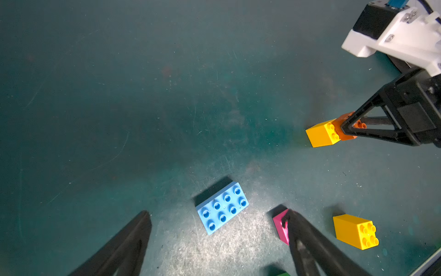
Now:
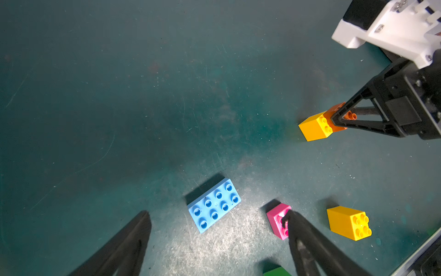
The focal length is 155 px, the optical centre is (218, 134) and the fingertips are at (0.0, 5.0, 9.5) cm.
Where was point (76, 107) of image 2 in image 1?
[93, 107]
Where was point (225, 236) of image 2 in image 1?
[232, 239]
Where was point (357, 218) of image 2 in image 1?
[364, 227]
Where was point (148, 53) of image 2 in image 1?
[162, 57]
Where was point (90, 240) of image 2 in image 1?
[101, 237]
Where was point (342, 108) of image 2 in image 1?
[352, 116]
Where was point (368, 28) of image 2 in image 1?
[378, 38]
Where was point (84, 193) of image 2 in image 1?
[98, 190]
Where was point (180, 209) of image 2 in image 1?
[189, 210]
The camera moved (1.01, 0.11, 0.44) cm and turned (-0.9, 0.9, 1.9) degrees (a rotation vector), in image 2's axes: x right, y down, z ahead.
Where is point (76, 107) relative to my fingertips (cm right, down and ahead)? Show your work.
In image 1: (93, 107)
Lens distortion: small
Corrected for the turn = (93, 107) rotated by (0.9, -0.9, -1.9) degrees = (88, 108)
Disparity in x = 88 - 76 = 12 px
Pixels from centre = 88 - 218 = -130 px
Depth = (focal length × move right - pixels from centre × move ahead) / disparity = (155 × 1.01 - (-130) × 0.44) / 12 = (156.55 - (-57.2)) / 12 = 213.75 / 12 = 17.8 cm
Right of the camera = (x - centre x) × depth / focal length = (76 - 218) × 17.8 / 155 = -16.3 cm
Down from the camera = (y - centre y) × depth / focal length = (107 - 134) × 17.8 / 155 = -3.1 cm
From the fingertips = (right, down, depth) - fingertips = (-16.3, -3.1, 17.8) - (0.0, 5.0, 9.5) = (-16.3, -8.1, 8.3) cm
If I closed now, would that point be between the fingertips? no
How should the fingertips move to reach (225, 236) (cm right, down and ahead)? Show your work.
In image 1: (232, 239)
Lens distortion: small
Corrected for the turn = (232, 239) rotated by (0.9, -0.9, -1.9) degrees = (233, 235)
Disparity in x = 233 - 225 = 8 px, too small to triangulate
Depth ≈ 20.6 cm
Right of the camera ≈ 0.9 cm
Down from the camera ≈ 12.7 cm
From the fingertips = (right, down, depth) - fingertips = (0.9, 12.7, 20.6) - (0.0, 5.0, 9.5) = (0.9, 7.7, 11.1) cm
If I closed now, would that point be between the fingertips? no
